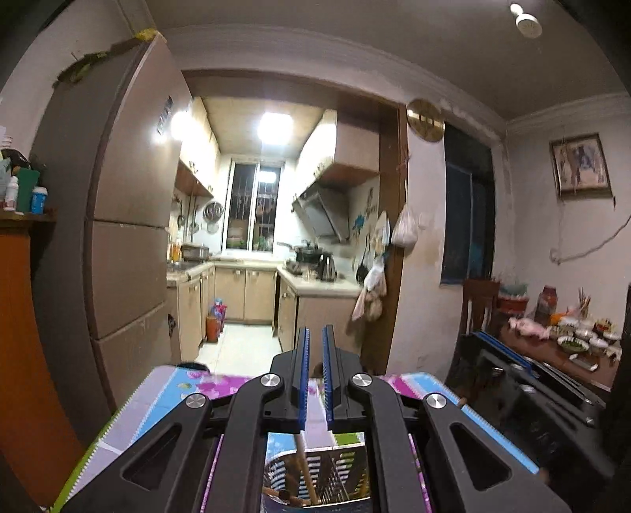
Question: Depth of the point at (421, 223) from the viewer? Report lengths in metres. Format: JSON
Answer: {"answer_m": 1.45}

Question: Depth of the point at (299, 266) from the viewer? Report lengths in metres. Format: JSON
Answer: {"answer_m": 2.23}

Question: Depth of the point at (197, 268) from the viewer? Report lengths in metres. Format: JSON
Answer: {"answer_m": 2.10}

